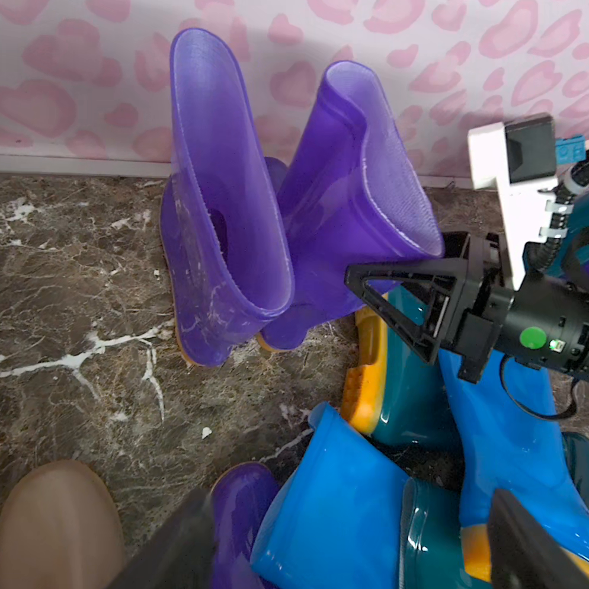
> Estimate how far the purple rain boot at [356, 209] sits to the left or right of the gripper tips. I need it in millimeters.
Should be 5mm right.
> Compute the distance along the gripper's forward axis from the finger tips to the purple rain boot at [356, 209]. I need it in millimeters.
Looks like 189mm.
